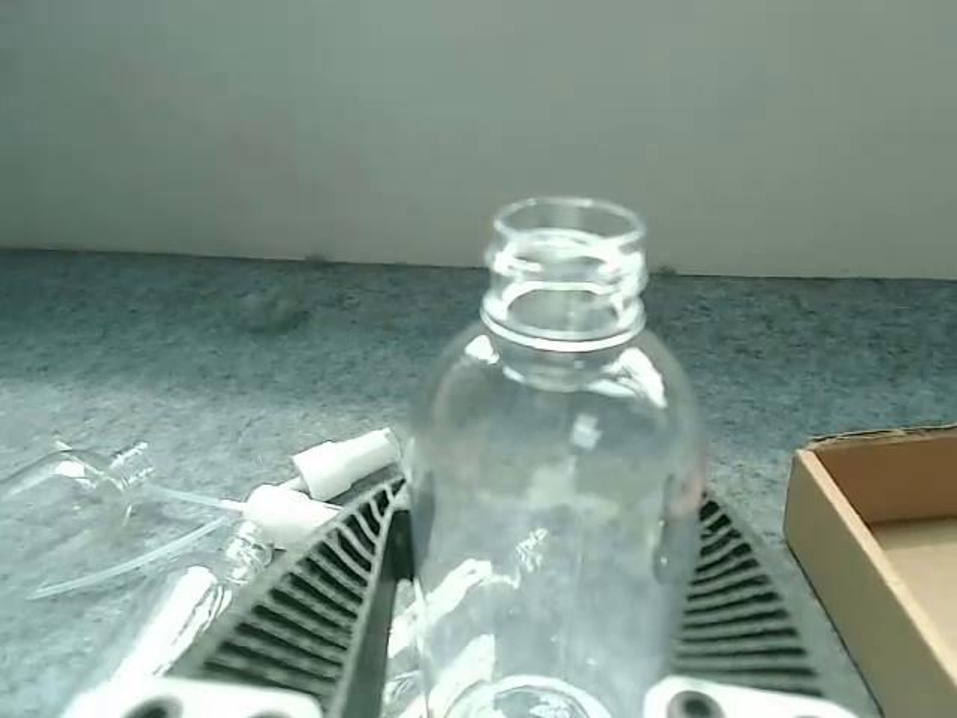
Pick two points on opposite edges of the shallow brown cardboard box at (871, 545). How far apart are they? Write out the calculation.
Physical size ≈ 8.2 cm
Edge pixels: (871, 433), (871, 687)
Apparent size = 687 − 433 = 254 px
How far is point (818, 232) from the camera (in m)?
0.404
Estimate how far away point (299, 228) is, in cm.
48.3
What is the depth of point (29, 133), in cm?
49.2
